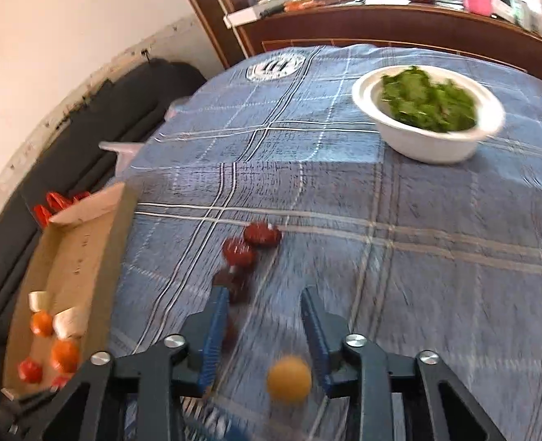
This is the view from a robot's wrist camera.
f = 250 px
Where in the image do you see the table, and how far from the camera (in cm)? (442, 274), 13.9 centimetres
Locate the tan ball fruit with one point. (289, 373)
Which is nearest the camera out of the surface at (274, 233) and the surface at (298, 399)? surface at (298, 399)
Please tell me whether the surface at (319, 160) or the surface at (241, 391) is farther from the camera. surface at (319, 160)
